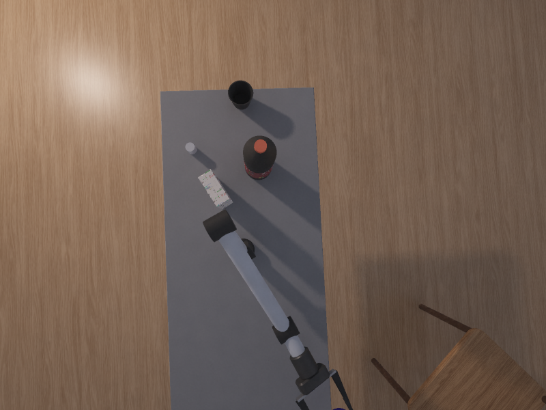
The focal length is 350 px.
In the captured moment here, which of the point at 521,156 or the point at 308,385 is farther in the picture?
the point at 521,156

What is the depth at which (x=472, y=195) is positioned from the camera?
189.8cm

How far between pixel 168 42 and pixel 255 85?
51.3 centimetres

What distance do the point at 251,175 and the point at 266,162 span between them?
0.657ft

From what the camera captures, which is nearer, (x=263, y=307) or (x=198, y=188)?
(x=263, y=307)

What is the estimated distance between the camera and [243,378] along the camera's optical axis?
43.22 inches

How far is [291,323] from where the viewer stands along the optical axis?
93.0 centimetres

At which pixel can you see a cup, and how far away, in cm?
[240, 94], 113.8 cm

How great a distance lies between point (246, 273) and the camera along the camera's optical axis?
32.64 inches

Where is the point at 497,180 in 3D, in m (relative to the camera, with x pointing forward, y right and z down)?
(1.911, 1.236, -0.137)

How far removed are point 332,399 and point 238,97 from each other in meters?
1.568

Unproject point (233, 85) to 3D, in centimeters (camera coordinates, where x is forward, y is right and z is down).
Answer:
(107.0, -12.3, -36.9)

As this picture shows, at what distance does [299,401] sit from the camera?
92.2 centimetres

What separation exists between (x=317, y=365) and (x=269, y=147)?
610 millimetres

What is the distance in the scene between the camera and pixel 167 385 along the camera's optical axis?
1.755 m

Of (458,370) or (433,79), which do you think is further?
(433,79)

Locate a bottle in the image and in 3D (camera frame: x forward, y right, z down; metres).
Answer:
(259, 156), at (0.856, -0.033, -0.119)

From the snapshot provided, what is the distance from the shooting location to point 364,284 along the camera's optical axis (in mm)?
1839

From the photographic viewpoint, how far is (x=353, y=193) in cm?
186.0

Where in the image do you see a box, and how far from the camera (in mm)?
[215, 189], 945 mm
